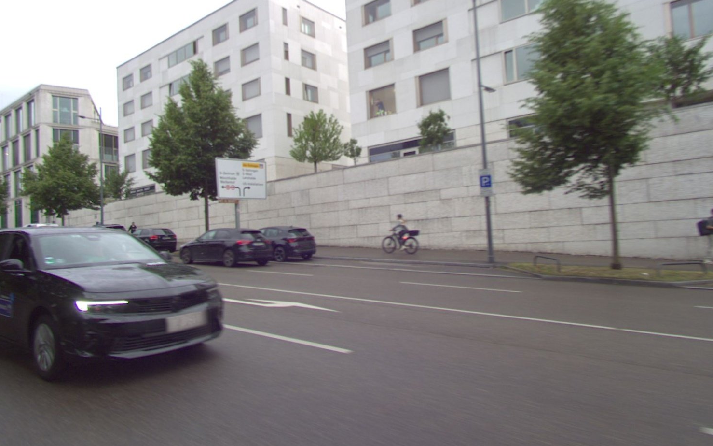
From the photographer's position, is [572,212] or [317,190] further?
[317,190]

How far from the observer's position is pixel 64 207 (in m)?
36.1

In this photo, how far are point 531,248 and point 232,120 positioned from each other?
51.6 feet

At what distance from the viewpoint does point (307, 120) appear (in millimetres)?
41309

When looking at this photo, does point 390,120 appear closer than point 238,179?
No

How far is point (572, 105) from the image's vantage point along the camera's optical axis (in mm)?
12651

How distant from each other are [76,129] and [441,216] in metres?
52.9

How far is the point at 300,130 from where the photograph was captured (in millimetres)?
40383

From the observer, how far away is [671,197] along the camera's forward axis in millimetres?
18021

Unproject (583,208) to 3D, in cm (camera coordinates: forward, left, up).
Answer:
(1978, -916, 55)

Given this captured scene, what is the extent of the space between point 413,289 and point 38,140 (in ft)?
199

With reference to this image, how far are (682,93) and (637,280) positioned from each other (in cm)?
1051

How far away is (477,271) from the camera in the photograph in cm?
1586

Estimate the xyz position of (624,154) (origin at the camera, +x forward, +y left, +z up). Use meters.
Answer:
(13.16, -7.19, 1.78)

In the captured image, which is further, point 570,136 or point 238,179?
point 238,179

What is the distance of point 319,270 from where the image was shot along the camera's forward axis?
57.5 feet

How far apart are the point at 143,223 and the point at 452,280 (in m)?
34.7

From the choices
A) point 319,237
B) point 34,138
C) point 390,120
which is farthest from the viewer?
point 34,138

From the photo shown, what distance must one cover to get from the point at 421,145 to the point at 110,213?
3323cm

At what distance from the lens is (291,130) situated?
39684 millimetres

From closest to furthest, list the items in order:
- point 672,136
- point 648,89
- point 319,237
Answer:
point 648,89 < point 672,136 < point 319,237

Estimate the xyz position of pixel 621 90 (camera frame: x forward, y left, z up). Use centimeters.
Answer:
(1280, -694, 338)

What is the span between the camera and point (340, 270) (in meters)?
17.1
